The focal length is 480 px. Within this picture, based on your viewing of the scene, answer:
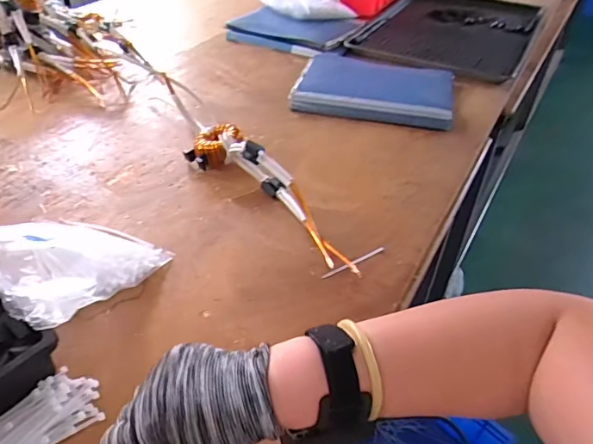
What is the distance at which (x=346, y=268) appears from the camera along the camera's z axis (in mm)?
605

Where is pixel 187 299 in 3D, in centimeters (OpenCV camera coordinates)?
(-13.3, 9.5, 57.4)

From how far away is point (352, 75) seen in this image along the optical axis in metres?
1.073

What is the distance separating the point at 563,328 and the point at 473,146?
0.594 m

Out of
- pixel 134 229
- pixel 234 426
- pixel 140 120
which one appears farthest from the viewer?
pixel 140 120

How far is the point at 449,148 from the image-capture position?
845mm

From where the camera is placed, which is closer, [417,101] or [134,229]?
[134,229]

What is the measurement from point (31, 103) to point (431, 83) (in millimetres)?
808

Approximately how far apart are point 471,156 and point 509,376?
582 mm

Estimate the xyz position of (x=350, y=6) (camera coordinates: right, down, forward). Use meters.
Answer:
(0.151, -0.606, 1.372)

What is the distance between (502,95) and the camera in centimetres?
103.1

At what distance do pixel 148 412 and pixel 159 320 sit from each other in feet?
0.864

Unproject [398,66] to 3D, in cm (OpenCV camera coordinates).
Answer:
(23.1, -35.2, 110.6)

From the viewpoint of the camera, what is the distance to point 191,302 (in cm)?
57.2

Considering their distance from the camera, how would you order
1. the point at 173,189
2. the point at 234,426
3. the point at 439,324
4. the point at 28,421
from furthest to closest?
1. the point at 173,189
2. the point at 28,421
3. the point at 439,324
4. the point at 234,426

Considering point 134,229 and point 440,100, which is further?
point 440,100

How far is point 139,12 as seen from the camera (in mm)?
1361

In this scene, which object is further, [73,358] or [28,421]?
[73,358]

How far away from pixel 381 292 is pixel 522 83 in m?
0.751

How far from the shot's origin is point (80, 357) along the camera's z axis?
503 mm

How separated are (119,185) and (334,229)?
0.349m

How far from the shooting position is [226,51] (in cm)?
117.2

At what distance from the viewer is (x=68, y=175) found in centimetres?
76.6
